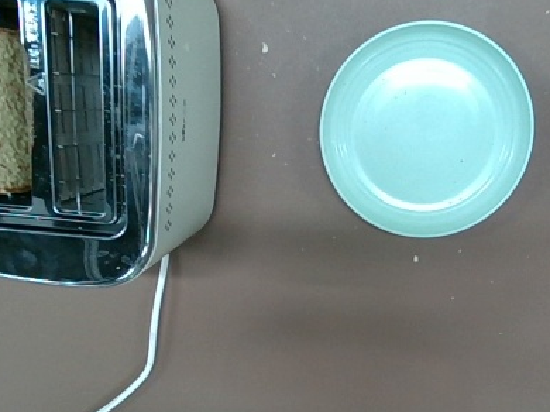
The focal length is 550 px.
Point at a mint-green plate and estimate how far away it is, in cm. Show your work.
Pixel: (428, 126)
Edge pixels: (427, 21), (427, 236)
Size in the image = 236 - 21 = 215 px
Real size ≈ 19.8 cm
Distance from the camera = focal length * real size / size in the image = 550 * 19.8 / 215 = 50.7 cm
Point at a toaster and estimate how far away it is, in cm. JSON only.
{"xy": [117, 27], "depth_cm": 34.7}
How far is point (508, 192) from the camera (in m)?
0.517
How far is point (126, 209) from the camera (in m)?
0.379
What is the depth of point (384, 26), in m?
0.508
